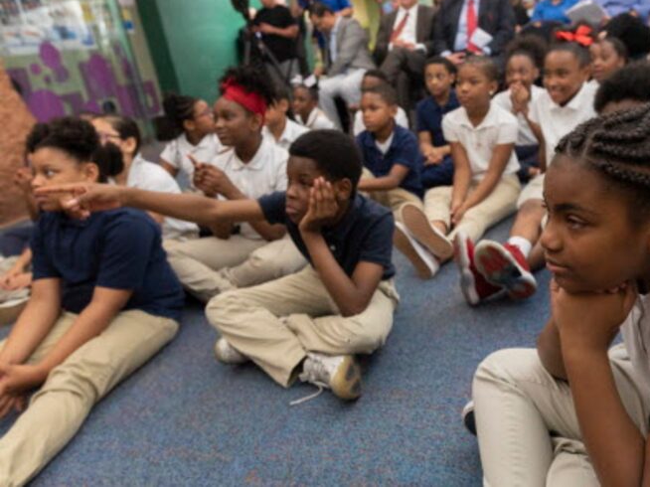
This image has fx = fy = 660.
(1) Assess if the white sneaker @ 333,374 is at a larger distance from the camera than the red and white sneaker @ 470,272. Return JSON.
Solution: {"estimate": false}
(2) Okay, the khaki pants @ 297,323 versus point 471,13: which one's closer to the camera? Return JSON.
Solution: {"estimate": "khaki pants @ 297,323"}
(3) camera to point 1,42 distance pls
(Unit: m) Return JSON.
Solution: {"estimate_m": 4.66}
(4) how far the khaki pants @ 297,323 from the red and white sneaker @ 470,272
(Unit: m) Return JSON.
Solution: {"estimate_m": 0.50}
